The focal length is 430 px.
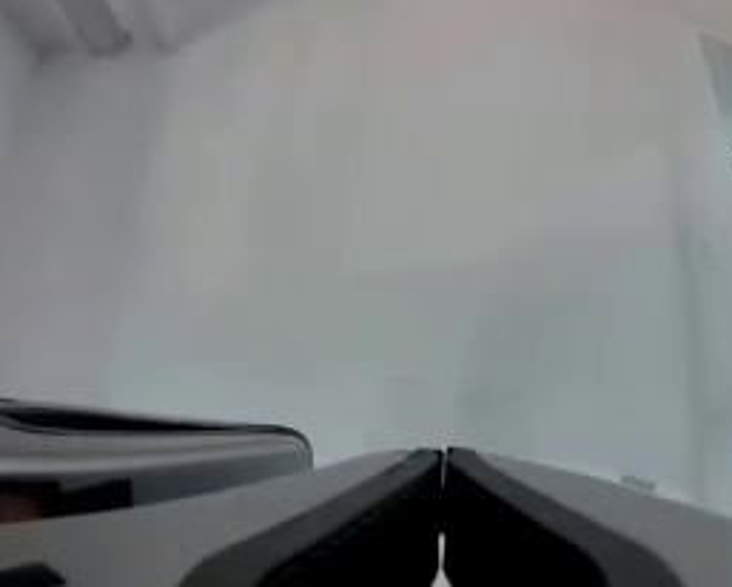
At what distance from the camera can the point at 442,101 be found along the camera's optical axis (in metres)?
1.227

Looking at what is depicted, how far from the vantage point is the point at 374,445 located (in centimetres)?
107.7

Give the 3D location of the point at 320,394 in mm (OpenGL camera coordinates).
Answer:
(-117, -255, -1101)

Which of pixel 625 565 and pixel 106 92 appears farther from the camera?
pixel 106 92

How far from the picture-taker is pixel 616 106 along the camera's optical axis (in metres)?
1.232

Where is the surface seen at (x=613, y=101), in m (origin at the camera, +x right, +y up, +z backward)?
(0.847, 0.667, -1.236)

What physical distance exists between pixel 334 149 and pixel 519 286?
0.657 meters

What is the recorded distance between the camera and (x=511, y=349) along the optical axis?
1116 millimetres

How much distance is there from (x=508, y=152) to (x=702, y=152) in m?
0.791

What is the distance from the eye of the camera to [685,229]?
1167mm

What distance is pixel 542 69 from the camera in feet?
4.099

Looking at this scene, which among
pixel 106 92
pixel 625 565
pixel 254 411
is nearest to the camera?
pixel 625 565

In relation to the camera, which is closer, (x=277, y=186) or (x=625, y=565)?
(x=625, y=565)

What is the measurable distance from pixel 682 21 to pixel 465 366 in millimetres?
1734

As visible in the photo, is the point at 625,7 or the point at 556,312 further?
the point at 625,7

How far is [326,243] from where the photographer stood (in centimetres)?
116.1

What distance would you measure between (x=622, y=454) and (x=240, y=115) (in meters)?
1.491

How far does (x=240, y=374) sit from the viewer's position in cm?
111.0

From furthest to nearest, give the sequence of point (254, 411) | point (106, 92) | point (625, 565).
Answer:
1. point (106, 92)
2. point (254, 411)
3. point (625, 565)

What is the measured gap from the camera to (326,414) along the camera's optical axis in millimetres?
1092

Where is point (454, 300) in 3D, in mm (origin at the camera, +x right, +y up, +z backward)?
(234, -21, -1137)

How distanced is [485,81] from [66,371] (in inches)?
59.19

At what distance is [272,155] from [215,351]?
1.825 ft
